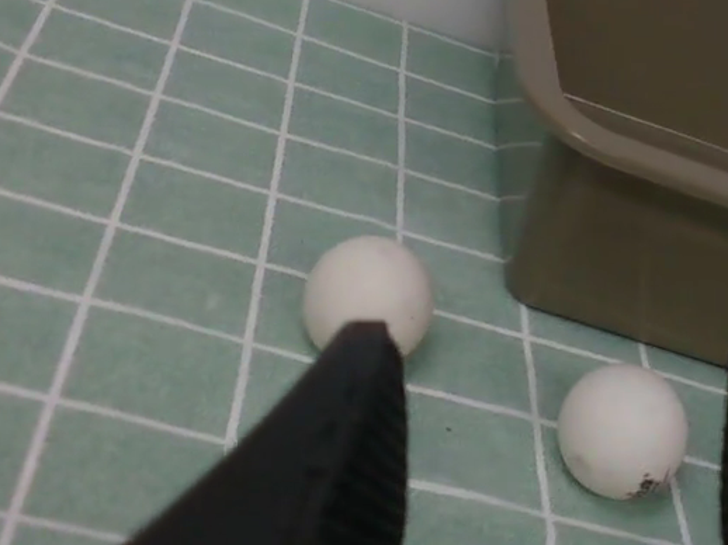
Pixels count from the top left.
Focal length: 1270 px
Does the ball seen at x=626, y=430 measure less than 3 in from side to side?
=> Yes.
